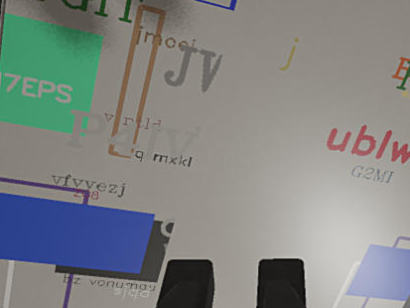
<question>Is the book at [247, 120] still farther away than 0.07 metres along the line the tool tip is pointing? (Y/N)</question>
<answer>N</answer>
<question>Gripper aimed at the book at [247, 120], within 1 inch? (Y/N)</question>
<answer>Y</answer>
